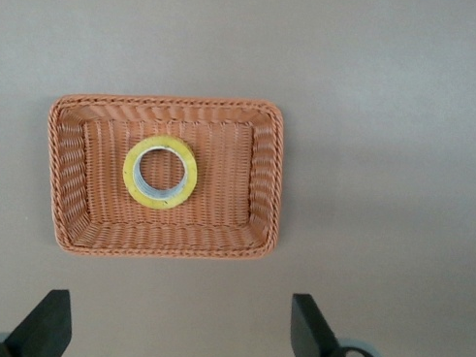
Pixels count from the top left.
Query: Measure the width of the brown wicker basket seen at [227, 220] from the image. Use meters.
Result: Around 0.241 m, I'd say.
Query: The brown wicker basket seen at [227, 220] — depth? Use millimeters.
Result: It's roughly 641 mm from the lens.
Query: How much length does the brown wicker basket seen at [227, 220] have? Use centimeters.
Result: 34.4 cm.
